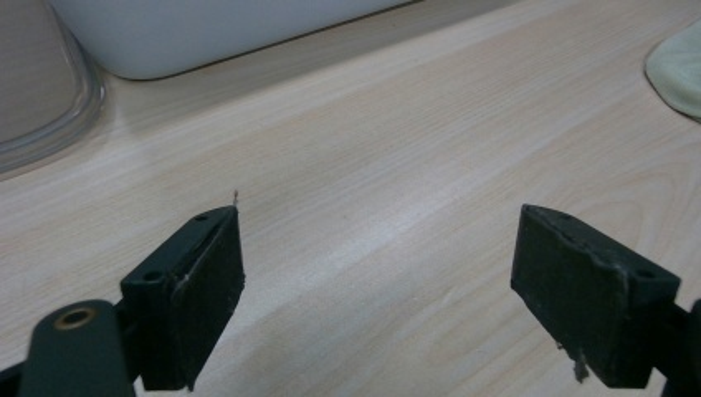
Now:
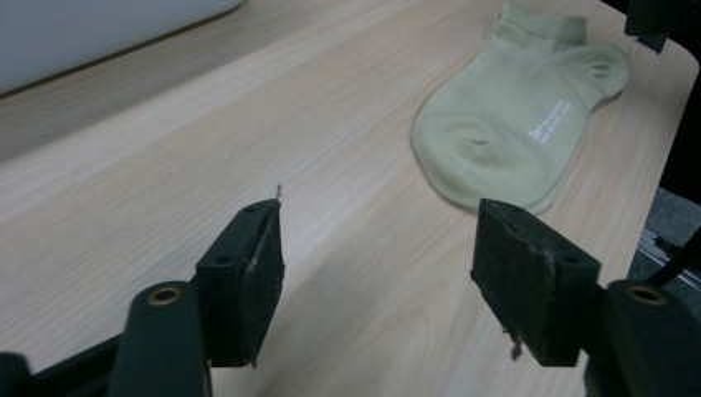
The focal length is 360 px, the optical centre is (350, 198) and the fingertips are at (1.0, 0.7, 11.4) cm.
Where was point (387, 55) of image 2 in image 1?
[615, 14]
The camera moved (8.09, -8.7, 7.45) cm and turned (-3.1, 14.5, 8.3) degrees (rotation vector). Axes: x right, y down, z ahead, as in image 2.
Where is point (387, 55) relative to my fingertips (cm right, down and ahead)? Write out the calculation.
In image 1: (615, 14)
Lens distortion: small
Without the rotation = (615, 14) rotated by (3.1, -14.5, -8.3) degrees = (474, -13)
Parallax in x = 474 − 387 = 87 px
Pixels from centre = 474 − 350 = 124 px
Depth = (focal length × move right − pixels from centre × move ahead) / parallax = (360 × 8.09 − 124 × 7.45) / 87 = (2912.4 − 923.8) / 87 = 1988.6 / 87 = 22.9 cm
Right of the camera = (x − centre x) × depth / focal length = (387 − 350) × 22.9 / 360 = 2.4 cm
Down from the camera = (y − centre y) × depth / focal length = (55 − 198) × 22.9 / 360 = -9.1 cm
Offset = (right, down, depth) − fingertips = (2.4, -9.1, 22.9) − (1.0, 0.7, 11.4) = (1.4, -9.8, 11.5) cm
Would the fingertips close on that exact spot? no
